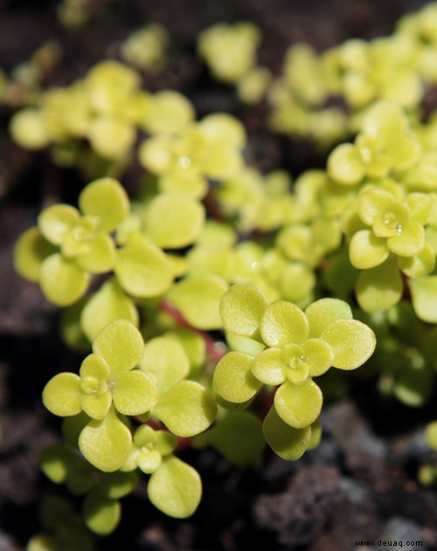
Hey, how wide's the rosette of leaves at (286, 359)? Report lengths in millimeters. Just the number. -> 21
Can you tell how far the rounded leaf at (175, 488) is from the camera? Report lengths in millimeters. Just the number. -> 136
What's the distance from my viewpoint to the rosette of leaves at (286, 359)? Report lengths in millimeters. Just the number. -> 129
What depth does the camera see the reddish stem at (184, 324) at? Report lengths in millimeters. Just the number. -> 158
